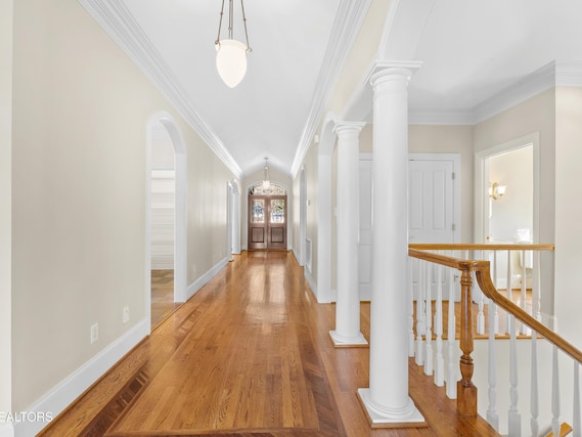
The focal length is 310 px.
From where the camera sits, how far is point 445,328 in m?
3.34

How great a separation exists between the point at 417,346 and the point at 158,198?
6.41m

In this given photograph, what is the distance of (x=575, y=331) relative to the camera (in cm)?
320

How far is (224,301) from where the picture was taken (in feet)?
14.5

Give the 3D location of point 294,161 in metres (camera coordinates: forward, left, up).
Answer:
(8.57, -0.08, 1.58)

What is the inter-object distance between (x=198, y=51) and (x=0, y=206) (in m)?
2.36

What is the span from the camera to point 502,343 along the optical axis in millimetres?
3279

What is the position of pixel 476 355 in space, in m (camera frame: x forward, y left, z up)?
(3.17, -1.88, -1.39)

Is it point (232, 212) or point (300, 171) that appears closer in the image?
point (300, 171)

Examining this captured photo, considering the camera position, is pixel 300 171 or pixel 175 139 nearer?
pixel 175 139

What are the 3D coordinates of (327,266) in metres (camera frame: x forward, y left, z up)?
(4.37, -0.52, -0.68)

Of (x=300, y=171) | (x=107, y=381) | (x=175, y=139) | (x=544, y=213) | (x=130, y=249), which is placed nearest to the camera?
(x=107, y=381)

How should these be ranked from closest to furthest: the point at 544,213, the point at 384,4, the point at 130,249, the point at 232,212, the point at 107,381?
the point at 384,4
the point at 107,381
the point at 130,249
the point at 544,213
the point at 232,212

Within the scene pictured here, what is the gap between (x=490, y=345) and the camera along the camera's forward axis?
1817mm

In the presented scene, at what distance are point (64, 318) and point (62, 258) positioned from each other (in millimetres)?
378

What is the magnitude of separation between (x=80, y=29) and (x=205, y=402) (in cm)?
257

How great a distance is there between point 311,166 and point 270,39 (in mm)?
2641

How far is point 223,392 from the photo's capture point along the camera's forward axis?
2.11m

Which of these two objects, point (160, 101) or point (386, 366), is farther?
point (160, 101)

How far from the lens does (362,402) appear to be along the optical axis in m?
1.98

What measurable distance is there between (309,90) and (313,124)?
766mm

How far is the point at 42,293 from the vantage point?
174 cm

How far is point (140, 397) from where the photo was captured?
2043 millimetres
